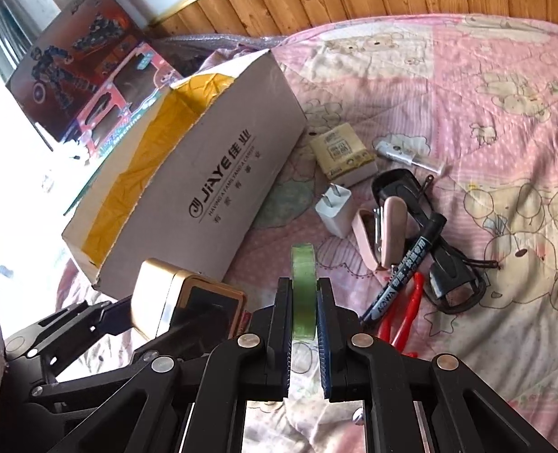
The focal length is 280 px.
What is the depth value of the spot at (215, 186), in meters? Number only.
0.260
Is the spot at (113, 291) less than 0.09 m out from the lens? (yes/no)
no
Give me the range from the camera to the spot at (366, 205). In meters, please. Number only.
0.268
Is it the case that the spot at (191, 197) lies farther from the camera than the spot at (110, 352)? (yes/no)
no
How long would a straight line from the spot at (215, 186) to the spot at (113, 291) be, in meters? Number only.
0.134
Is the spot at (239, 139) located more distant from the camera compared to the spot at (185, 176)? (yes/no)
yes
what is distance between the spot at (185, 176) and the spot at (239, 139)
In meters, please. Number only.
0.072
